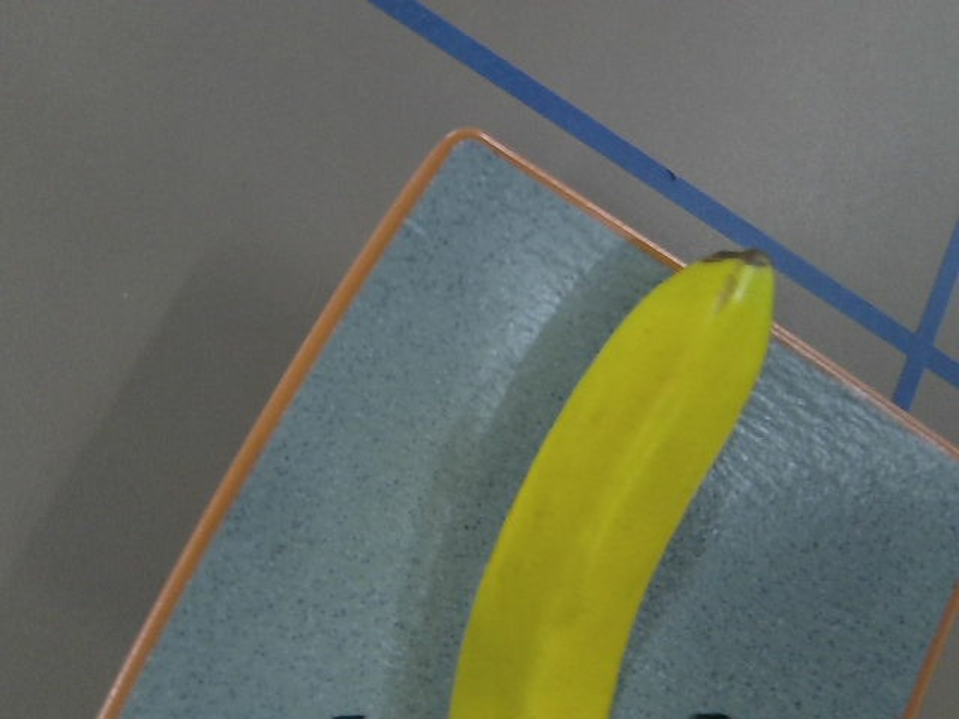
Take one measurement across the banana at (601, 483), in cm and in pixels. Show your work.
Physical size ≈ 4.0 cm
Endpoints: (537, 455), (681, 519)
Apparent size = √((681 − 537)² + (519 − 455)²) = 158 px
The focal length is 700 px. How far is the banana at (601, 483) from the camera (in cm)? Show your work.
Distance from the camera = focal length × physical size ÷ apparent size = 700 × 4.0 ÷ 158 = 17.7 cm
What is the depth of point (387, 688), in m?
0.190
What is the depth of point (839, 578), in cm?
21.6
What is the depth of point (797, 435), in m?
0.212
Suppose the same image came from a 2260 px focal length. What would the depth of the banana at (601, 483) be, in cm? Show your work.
Distance from the camera = focal length × physical size ÷ apparent size = 2260 × 4.0 ÷ 158 = 57.2 cm
